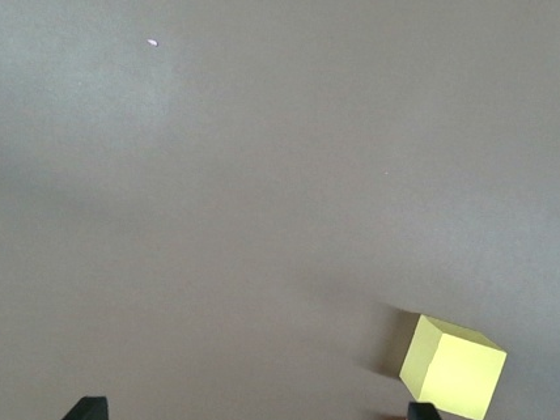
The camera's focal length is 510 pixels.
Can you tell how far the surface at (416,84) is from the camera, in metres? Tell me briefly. The camera is 0.456 m from the surface at (416,84).
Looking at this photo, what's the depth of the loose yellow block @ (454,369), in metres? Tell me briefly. About 0.411 m from the camera.
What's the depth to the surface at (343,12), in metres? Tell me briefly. It's 0.450 m away.
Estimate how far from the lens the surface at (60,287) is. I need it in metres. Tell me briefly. 0.458 m or so.
